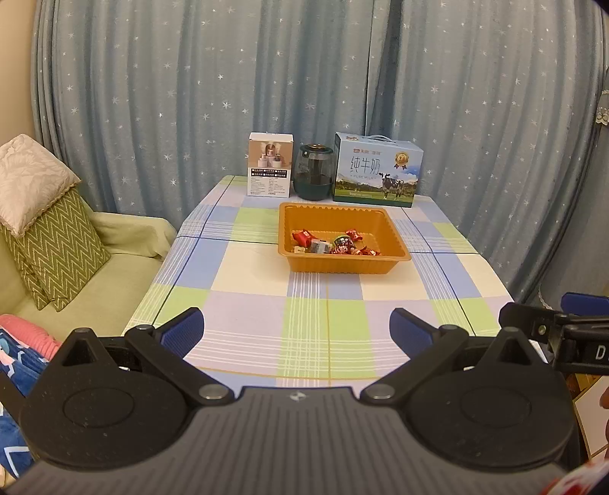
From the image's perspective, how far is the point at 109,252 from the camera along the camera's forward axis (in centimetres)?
107.9

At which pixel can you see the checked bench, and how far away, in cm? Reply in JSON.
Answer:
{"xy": [324, 324], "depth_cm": 48.0}

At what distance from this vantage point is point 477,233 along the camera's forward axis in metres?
1.26

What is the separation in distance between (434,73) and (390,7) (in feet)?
0.98

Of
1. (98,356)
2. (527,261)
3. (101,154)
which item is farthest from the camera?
(527,261)

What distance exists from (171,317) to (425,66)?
1118mm

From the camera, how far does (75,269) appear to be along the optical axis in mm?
861

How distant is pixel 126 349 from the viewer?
3.06 inches

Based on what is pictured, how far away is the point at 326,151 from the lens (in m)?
0.84

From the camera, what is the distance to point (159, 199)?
117.7 centimetres

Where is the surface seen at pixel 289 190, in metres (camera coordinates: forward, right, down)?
(0.909, -0.024, -0.164)

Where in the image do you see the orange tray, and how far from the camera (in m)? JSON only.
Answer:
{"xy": [343, 263], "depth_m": 0.570}

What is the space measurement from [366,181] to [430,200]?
311 millimetres

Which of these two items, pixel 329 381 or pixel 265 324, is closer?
pixel 329 381

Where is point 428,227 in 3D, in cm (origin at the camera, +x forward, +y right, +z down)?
(81.0, 40.5, -4.3)

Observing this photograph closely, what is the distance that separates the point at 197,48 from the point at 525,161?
58.70 inches

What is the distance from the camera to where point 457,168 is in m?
1.03

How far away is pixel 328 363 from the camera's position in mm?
410

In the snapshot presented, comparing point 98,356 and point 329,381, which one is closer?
point 98,356
